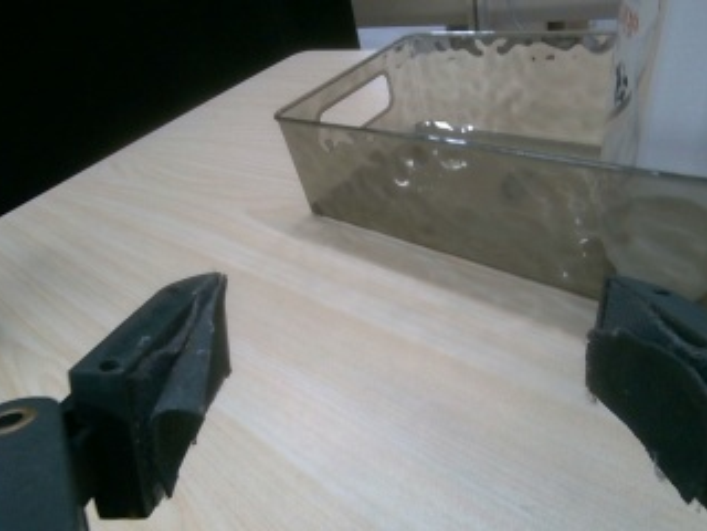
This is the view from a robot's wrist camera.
Do you think the surface at x=237, y=54 or the tray at pixel x=471, y=209 is closer to the camera? -> The tray at pixel x=471, y=209.
Estimate the distance that separates the tray at pixel x=471, y=209 and the surface at x=204, y=193. -> 10.5in.
From the surface at x=87, y=436, how far is the surface at x=109, y=403? -> 0.2in.
i need the depth for the surface at x=32, y=357 -> 12.2in.
between the surface at x=690, y=32 and the surface at x=204, y=193 which is further from camera -> The surface at x=204, y=193.
the depth at the surface at x=109, y=403? -> 2.5in.
